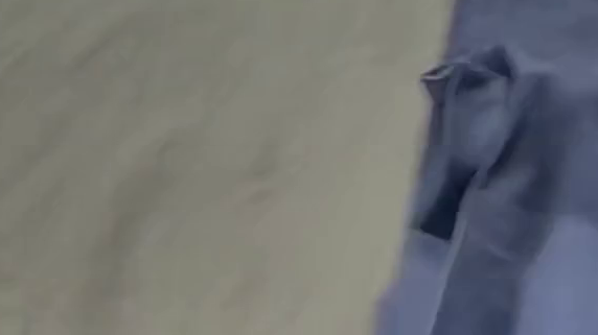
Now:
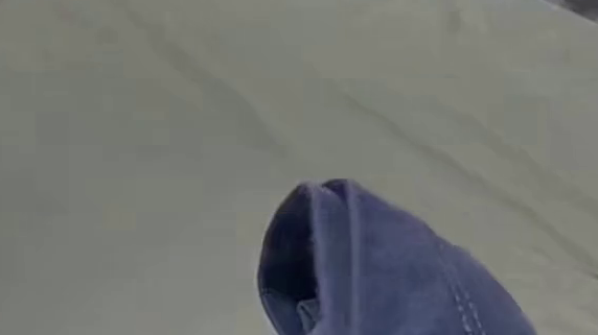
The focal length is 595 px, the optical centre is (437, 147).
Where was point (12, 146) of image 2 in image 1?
out of view
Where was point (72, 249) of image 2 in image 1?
out of view
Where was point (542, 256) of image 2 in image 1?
out of view
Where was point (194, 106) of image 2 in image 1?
out of view
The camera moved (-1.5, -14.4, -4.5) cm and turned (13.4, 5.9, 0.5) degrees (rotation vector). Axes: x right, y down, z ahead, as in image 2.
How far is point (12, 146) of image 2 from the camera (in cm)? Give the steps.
In image 1: out of view, so can't triangulate
Depth ≈ 33.4 cm
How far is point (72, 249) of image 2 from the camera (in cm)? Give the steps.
In image 1: out of view, so can't triangulate
Depth ≈ 29.5 cm
